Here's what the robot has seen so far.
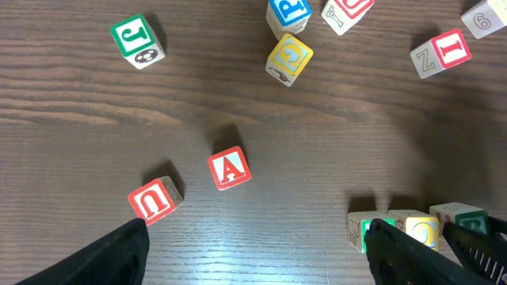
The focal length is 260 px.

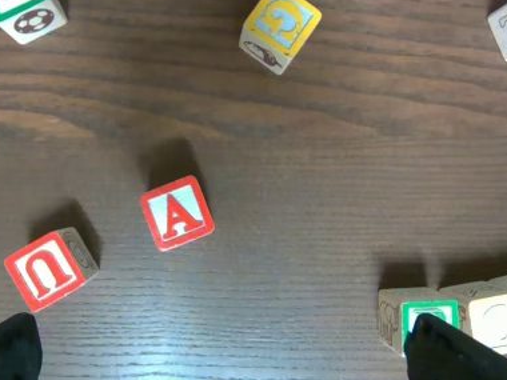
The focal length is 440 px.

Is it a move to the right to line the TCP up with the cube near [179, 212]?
No
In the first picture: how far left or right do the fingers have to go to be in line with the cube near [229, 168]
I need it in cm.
Left by 2.1 centimeters
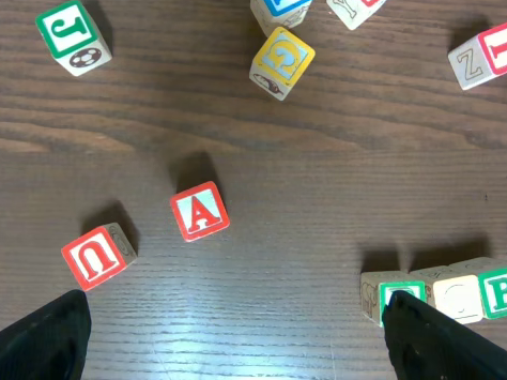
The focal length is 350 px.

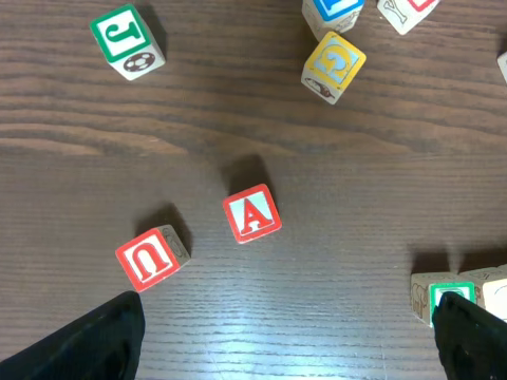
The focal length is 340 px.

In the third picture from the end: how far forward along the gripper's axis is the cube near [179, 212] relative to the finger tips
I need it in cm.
11.5 centimeters
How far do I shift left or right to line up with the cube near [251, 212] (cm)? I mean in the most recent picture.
Left by 2.1 centimeters
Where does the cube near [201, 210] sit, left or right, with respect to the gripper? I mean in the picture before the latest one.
Left
